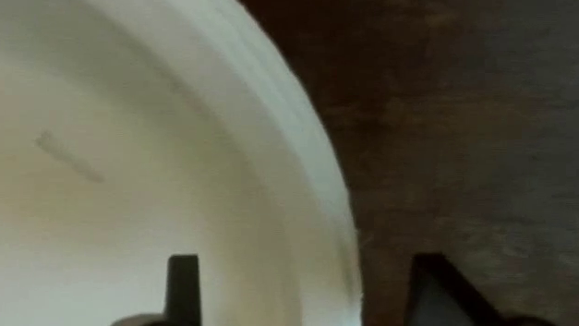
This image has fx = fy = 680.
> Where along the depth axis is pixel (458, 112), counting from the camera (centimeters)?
About 18.6 cm.
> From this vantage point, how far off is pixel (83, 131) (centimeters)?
Roughly 16.1 cm from the viewpoint.
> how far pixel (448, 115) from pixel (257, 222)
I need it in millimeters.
I get 62 mm.
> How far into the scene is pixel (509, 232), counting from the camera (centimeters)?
Depth: 20.6 cm.
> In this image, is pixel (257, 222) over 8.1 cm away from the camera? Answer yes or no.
Yes
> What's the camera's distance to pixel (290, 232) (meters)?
Looks like 0.150 m.
